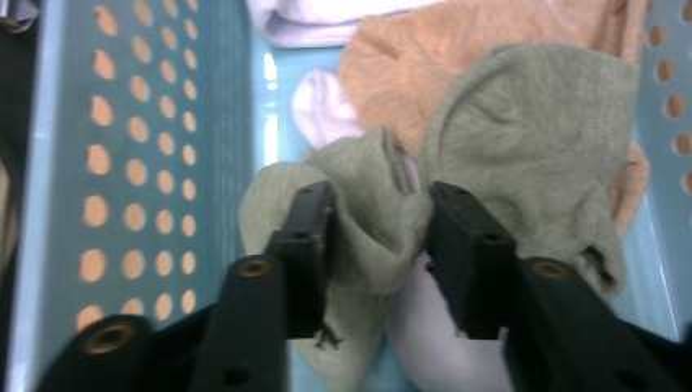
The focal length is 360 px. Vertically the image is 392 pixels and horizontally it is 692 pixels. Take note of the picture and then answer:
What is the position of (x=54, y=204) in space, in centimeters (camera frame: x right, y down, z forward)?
(-7.2, 0.2, 8.7)

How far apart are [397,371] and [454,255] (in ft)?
0.284

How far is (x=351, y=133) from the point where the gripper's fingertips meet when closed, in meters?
0.043

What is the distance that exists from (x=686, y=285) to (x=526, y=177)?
87mm

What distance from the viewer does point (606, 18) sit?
14.8 cm

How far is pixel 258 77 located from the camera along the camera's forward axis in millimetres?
175

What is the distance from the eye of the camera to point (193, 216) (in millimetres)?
147

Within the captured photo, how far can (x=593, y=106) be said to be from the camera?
4.50 inches

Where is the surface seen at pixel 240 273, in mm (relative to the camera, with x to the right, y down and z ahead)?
(-20, 15, 67)

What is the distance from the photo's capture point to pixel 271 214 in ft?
0.332

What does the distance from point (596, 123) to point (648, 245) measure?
0.069 metres

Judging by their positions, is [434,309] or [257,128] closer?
[434,309]

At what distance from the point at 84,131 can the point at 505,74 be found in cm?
12.4

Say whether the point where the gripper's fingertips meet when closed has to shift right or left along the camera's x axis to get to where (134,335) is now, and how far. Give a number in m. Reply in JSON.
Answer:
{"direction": "left", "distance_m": 0.041}

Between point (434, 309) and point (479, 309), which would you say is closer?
point (479, 309)

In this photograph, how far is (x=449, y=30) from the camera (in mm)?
150

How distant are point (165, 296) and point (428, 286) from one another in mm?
91

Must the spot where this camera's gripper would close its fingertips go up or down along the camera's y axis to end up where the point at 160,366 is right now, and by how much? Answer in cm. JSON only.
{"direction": "down", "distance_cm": 2.1}

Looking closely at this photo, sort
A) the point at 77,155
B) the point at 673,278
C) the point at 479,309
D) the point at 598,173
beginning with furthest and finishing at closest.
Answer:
the point at 673,278, the point at 598,173, the point at 77,155, the point at 479,309

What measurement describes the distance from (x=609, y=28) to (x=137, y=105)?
0.187 m

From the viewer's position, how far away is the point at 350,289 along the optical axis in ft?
0.313

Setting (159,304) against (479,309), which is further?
(159,304)

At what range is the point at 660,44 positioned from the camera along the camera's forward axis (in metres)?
0.139

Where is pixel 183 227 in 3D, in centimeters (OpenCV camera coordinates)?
(-6.4, 1.3, 14.0)

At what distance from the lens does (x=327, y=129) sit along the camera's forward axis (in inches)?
5.72

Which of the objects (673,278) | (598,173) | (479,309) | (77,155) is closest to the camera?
(479,309)

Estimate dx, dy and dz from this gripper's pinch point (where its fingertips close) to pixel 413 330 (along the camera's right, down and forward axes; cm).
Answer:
(1.5, 4.0, 1.0)
